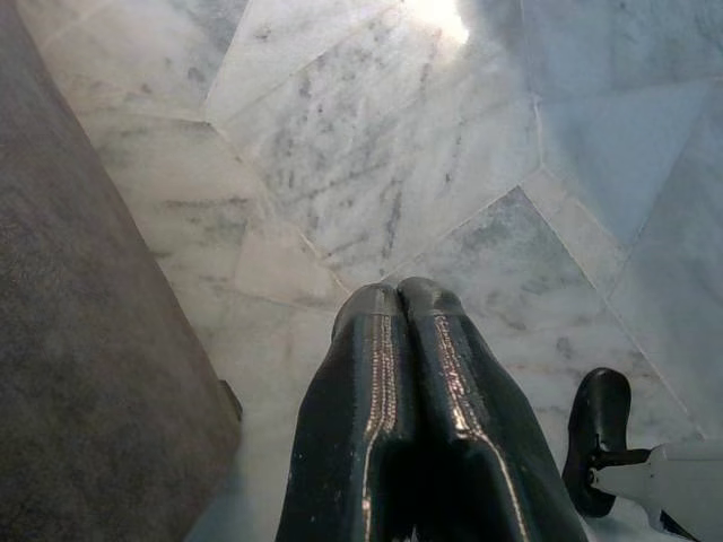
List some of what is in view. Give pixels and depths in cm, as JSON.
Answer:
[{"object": "sofa", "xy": [79, 339], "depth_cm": 25.5}]

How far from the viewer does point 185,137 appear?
2.147 feet

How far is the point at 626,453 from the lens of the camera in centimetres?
54.4

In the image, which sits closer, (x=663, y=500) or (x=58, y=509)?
(x=58, y=509)

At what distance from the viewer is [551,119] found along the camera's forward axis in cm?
64.8

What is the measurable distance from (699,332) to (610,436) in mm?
201

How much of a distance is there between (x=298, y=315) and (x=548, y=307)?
34.9cm

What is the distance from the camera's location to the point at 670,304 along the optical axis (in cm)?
63.5

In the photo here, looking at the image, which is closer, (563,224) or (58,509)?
(58,509)

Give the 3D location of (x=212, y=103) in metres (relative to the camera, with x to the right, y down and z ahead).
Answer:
(-0.223, -0.243, 0.655)

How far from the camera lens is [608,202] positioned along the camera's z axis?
0.642 meters

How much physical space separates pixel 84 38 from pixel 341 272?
0.509 m

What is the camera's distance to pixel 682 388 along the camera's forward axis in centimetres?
63.1

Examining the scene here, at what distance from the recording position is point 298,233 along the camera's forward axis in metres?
0.647

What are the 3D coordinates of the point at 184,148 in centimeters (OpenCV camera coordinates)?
(-26.3, -17.7, 65.4)

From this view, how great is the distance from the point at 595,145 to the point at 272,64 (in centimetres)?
47.8

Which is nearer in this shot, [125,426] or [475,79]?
[125,426]

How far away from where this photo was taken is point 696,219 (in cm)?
64.1
